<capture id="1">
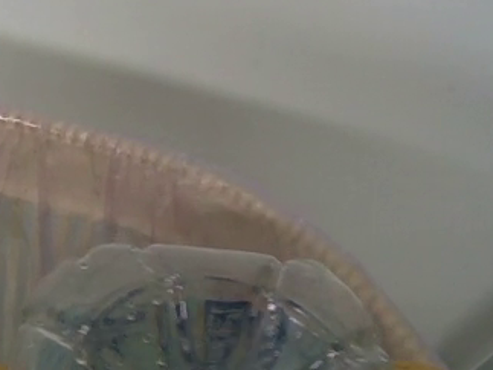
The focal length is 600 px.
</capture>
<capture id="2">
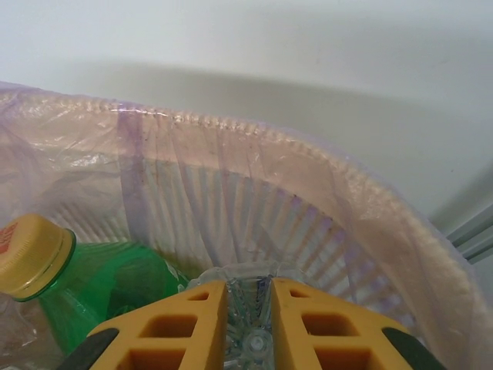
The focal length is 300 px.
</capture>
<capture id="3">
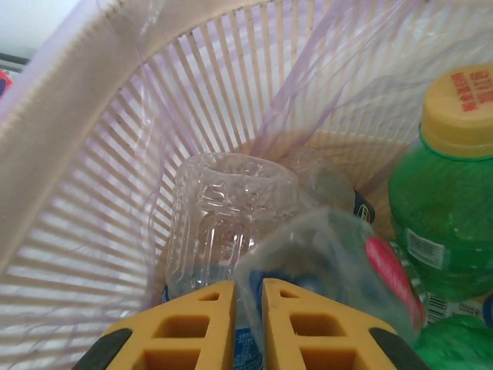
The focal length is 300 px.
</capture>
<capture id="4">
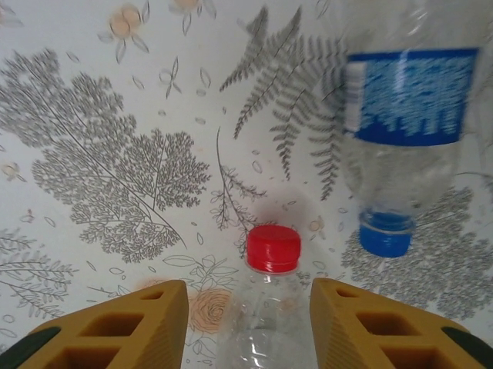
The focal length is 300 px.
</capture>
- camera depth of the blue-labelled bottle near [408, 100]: 13.2 cm.
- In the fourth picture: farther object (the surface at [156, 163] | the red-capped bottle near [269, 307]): The red-capped bottle near [269, 307].
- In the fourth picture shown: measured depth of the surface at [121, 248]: 19.0 cm.
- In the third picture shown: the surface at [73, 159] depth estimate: 9.8 cm.
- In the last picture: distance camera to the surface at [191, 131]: 17.4 cm.
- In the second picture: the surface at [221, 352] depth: 7.8 cm.
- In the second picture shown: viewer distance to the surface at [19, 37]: 24.5 cm.
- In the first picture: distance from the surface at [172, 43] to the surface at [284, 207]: 12.6 cm.
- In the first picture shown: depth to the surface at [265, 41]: 27.3 cm.
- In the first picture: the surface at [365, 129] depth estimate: 31.0 cm.
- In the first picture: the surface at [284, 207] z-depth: 35.5 cm.
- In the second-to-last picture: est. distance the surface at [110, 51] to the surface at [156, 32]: 1.8 cm.
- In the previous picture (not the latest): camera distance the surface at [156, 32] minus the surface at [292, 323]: 3.0 cm.
